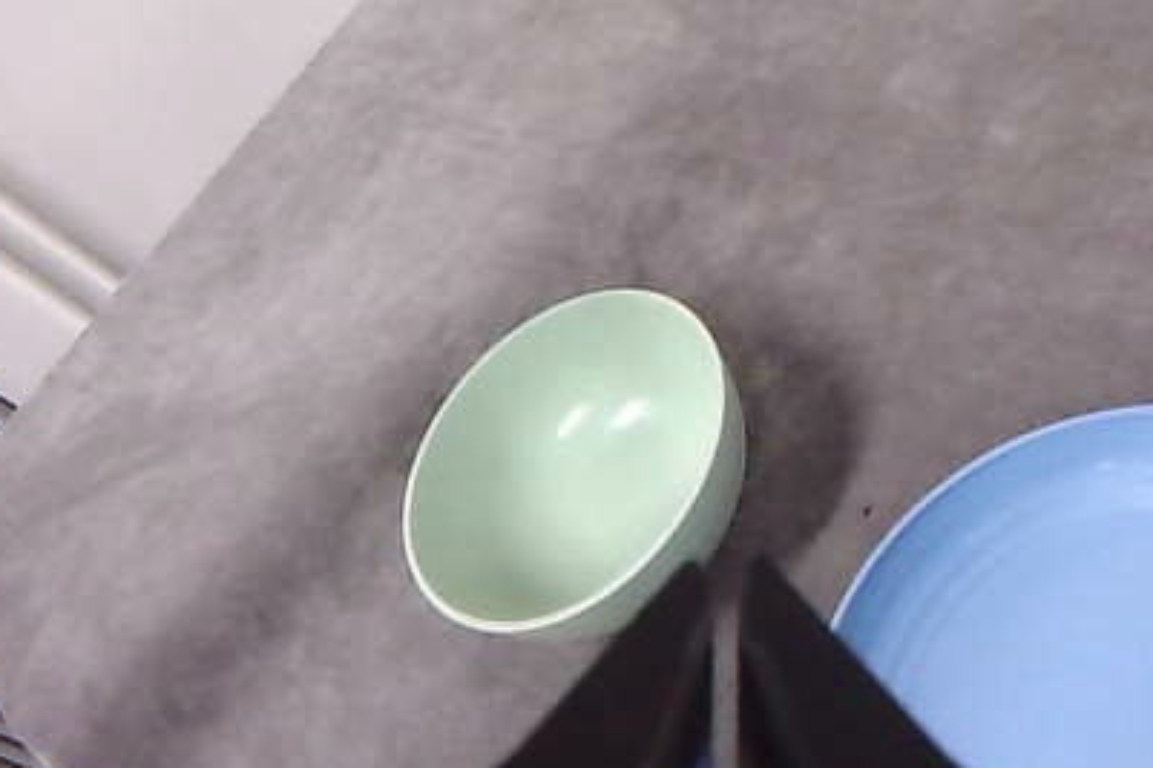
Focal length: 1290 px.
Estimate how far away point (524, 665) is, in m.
0.483
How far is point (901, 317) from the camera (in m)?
0.488
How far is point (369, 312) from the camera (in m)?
0.662
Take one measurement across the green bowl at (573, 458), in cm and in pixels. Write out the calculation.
Physical size ≈ 13.6 cm
Edges: (422, 595), (720, 354)
Size in the image = √((720 - 422)² + (595 - 354)²) = 383 px
